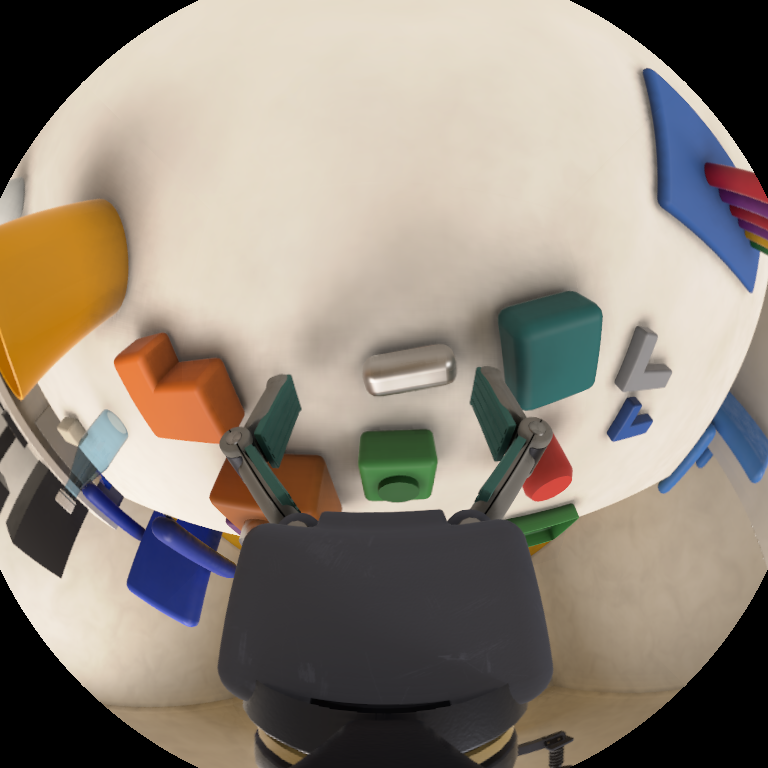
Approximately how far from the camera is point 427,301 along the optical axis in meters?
0.13

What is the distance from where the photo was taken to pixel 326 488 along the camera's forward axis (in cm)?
20.1

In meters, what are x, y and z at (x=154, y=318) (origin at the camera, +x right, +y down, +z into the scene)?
(-0.168, -0.048, 0.131)

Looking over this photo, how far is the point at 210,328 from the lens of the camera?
13.9cm

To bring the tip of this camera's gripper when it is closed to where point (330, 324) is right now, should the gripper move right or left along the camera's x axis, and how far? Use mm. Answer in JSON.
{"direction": "left", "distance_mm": 30}

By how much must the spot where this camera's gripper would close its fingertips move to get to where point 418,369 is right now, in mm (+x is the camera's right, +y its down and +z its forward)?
(18, -10, -2)

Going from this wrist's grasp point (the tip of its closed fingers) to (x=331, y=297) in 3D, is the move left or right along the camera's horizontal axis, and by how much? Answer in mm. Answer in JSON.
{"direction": "left", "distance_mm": 28}

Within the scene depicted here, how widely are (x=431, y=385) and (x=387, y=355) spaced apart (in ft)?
0.10

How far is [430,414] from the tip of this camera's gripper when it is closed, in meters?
0.06

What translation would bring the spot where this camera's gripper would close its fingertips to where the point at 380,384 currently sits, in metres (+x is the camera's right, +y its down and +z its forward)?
(-0.002, -0.002, 0.003)

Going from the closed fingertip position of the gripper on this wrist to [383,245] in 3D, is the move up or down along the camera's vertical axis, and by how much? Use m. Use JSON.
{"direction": "up", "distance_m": 0.071}

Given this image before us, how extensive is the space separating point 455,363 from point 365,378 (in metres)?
0.05

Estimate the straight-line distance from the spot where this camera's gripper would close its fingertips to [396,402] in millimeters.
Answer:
41

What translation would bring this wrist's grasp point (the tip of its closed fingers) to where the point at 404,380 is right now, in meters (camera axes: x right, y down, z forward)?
(0.011, -0.004, 0.001)

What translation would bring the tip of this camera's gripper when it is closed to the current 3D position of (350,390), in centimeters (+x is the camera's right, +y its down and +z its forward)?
(-2.2, 0.2, 3.3)

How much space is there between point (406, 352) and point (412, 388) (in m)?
0.02

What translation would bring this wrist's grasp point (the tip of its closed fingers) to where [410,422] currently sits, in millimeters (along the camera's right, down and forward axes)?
(19, 26, 50)

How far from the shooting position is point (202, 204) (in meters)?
0.09

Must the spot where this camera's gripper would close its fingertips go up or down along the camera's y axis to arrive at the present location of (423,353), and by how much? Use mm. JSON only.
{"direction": "up", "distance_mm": 19}

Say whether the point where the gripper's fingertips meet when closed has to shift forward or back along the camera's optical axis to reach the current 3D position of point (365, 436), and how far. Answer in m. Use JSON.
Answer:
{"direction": "forward", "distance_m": 0.046}
